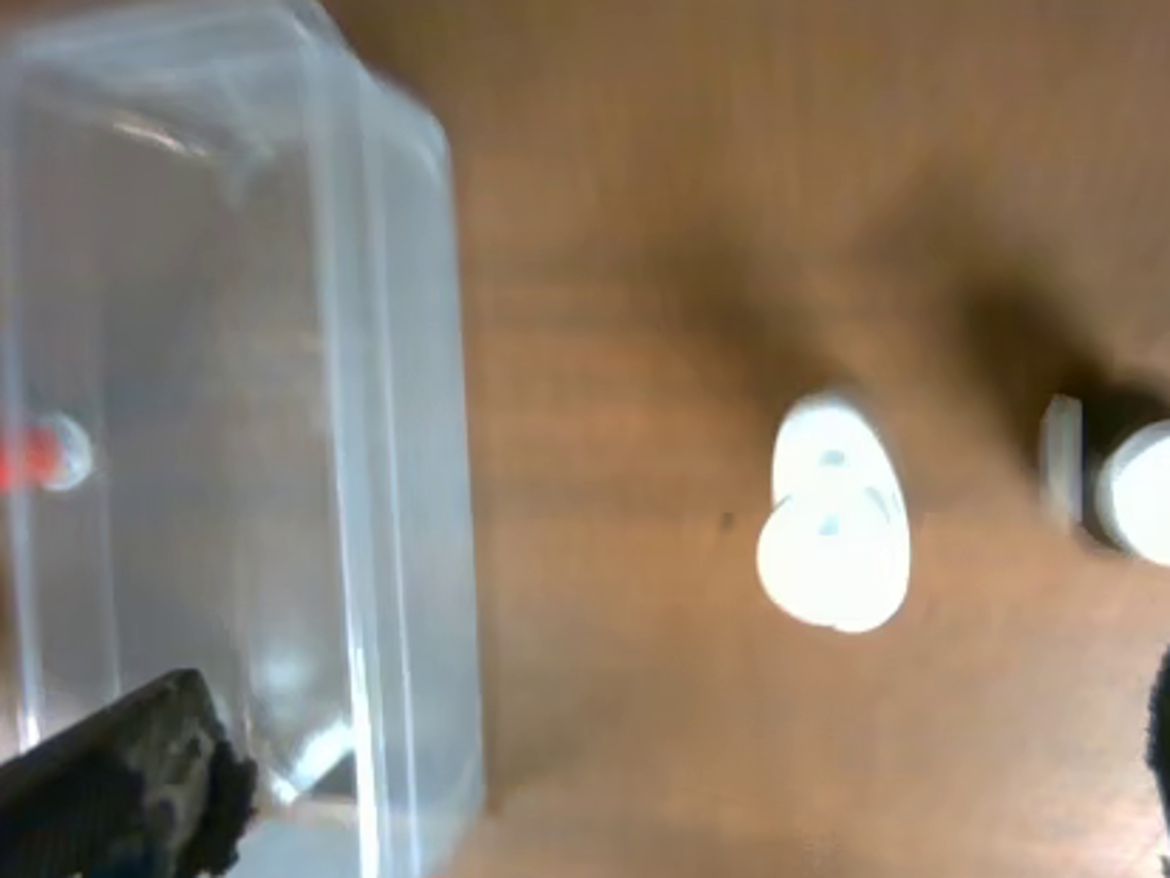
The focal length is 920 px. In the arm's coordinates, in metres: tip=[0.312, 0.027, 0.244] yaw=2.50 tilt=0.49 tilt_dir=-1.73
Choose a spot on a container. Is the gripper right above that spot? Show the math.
Container: at (219, 171)
Where the gripper would land: (773, 544)
Gap right in the image ≈ -0.261 m
Gap up in the image ≈ 0.128 m
Image right, in the arm's axes = (cos(yaw), sin(yaw)) = (cos(2.50), sin(2.50)) = (-0.801, 0.598)
Image up, in the arm's axes = (-sin(yaw), cos(yaw)) = (-0.598, -0.801)
Move = gap right × image right + gap up × image up = -0.261 × (-0.801, 0.598) + 0.128 × (-0.598, -0.801) = (0.133, -0.259) m
Target = tip + move = (0.312, 0.027) + (0.133, -0.259) = (0.445, -0.232) m
Length of the move = √(0.133² + (-0.259)²) = 0.291 m
Lined up (within 0.02 m)? 0.291 ≥ 0.02, so no
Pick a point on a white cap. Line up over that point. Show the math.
White cap: at (837, 531)
Where the gripper would land: (773, 544)
Gap right in the image ≈ 0.013 m
Gap up in the image ≈ 0.004 m
Image right, in the arm's axes = (cos(yaw), sin(yaw)) = (cos(2.50), sin(2.50)) = (-0.801, 0.598)
Image up, in the arm's axes = (-sin(yaw), cos(yaw)) = (-0.598, -0.801)
Move = gap right × image right + gap up × image up = 0.013 × (-0.801, 0.598) + 0.004 × (-0.598, -0.801) = (-0.013, 0.005) m
Target = tip + move = (0.312, 0.027) + (-0.013, 0.005) = (0.299, 0.032) m
Length of the move = √((-0.013)² + 0.005²) = 0.014 m
Lined up already (within 0.02 m)? 0.014 < 0.02, so yes
